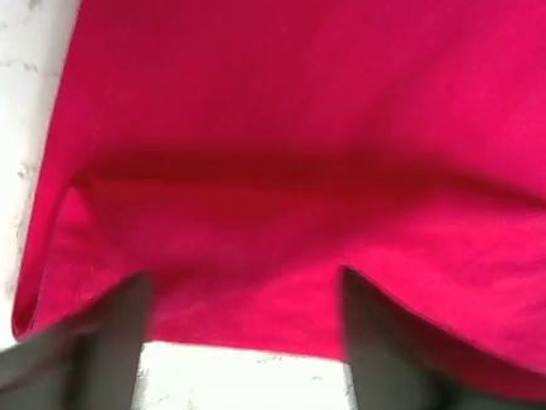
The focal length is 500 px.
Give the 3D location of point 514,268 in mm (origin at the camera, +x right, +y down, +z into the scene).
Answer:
(131, 35, 274)

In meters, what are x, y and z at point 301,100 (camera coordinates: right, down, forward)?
(0.009, -0.035, 0.168)

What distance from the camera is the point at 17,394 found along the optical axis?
5.8 centimetres

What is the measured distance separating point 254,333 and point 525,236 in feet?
0.475

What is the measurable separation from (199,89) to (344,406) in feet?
0.827

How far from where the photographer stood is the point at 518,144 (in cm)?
21.2

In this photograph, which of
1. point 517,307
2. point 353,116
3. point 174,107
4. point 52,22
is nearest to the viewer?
point 52,22

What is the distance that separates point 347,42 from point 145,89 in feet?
0.212

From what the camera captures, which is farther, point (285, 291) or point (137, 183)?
point (285, 291)

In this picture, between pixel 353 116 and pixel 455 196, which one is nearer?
pixel 353 116

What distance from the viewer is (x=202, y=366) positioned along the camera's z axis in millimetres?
251

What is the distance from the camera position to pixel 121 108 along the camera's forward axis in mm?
150

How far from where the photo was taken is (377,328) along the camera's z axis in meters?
0.098

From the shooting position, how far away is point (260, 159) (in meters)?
0.178

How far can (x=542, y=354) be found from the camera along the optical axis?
35.7 cm

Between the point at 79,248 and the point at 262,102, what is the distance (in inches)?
3.25

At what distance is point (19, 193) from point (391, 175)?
0.137 meters

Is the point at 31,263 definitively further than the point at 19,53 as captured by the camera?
Yes

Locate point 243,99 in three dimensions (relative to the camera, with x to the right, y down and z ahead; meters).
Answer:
(-0.010, -0.034, 0.161)

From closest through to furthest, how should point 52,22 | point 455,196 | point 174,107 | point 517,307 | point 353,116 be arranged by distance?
point 52,22 → point 174,107 → point 353,116 → point 455,196 → point 517,307

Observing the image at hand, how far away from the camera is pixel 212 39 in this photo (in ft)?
0.478

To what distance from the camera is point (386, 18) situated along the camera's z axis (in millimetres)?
158

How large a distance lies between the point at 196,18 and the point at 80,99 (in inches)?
1.62
